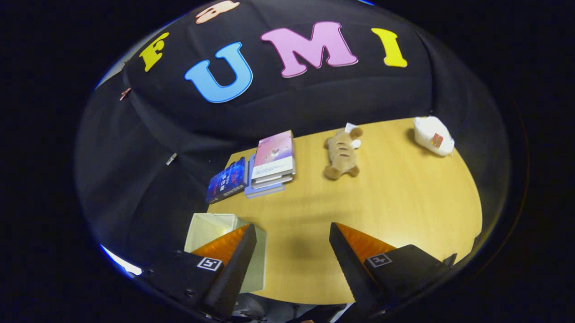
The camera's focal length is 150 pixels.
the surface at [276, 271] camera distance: 31.6 cm.
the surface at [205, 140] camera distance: 88.2 cm.
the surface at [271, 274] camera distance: 31.2 cm.
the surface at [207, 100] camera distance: 65.0 cm.
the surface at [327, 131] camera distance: 70.4 cm.
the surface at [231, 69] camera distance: 52.3 cm.
